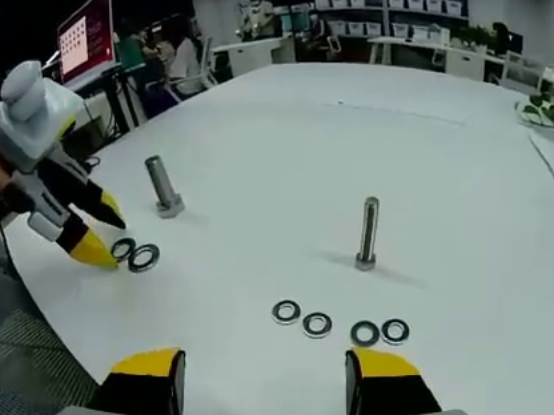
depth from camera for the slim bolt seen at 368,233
0.190 metres
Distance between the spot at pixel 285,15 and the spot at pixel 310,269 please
4.525 metres
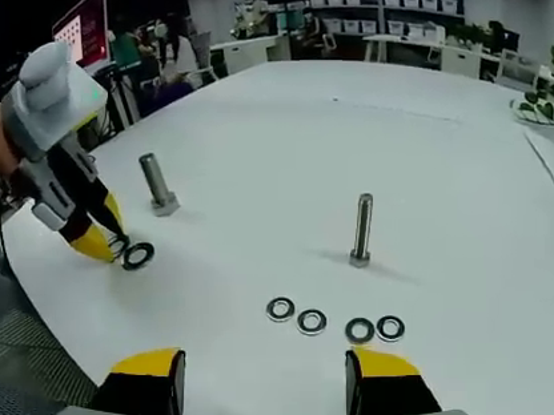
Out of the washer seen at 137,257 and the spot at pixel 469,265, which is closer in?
The spot at pixel 469,265
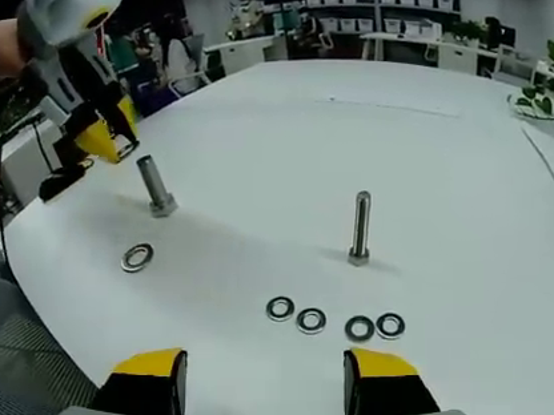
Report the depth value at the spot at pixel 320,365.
0.149 metres
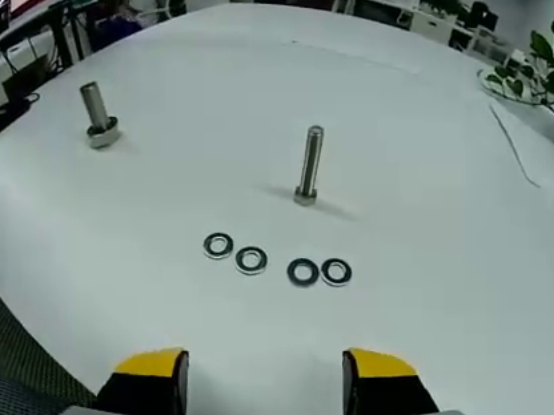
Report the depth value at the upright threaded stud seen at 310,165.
0.183 metres
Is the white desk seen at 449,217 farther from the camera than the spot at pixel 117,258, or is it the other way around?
The white desk seen at 449,217
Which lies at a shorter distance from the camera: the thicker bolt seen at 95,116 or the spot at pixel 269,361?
The spot at pixel 269,361
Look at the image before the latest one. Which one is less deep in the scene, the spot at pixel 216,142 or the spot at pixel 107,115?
The spot at pixel 107,115
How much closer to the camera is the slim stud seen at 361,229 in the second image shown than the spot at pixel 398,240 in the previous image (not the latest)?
0.031 metres
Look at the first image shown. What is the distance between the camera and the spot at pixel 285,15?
3.588 metres
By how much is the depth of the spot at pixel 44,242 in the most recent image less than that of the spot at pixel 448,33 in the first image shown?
2.147 metres
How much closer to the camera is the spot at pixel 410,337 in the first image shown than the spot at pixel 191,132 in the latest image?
0.109 metres
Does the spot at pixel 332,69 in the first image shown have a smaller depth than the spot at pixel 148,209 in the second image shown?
No
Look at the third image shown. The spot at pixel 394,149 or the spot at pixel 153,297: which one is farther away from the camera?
The spot at pixel 394,149
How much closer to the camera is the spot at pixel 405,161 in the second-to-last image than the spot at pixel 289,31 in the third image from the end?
3.337 metres
